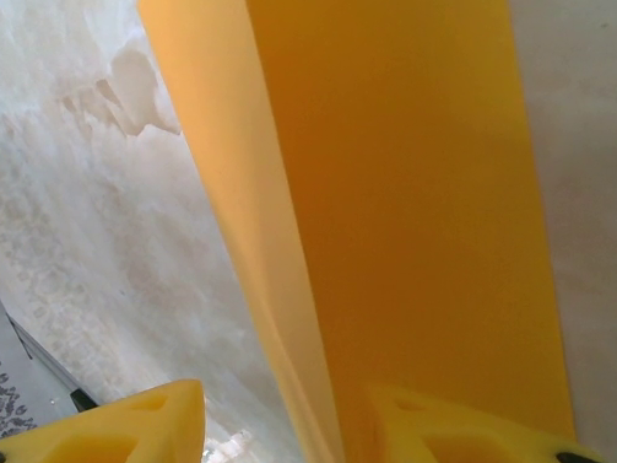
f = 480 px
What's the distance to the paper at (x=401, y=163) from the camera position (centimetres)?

It's roughly 9 cm from the lens.

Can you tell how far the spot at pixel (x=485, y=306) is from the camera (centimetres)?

Approximately 9 cm.

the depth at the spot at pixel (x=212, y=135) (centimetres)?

Estimated at 13 cm.

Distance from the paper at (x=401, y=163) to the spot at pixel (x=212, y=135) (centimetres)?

roughly 6 cm

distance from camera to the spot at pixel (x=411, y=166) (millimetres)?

89 mm, roughly.

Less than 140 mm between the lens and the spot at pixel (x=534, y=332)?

yes

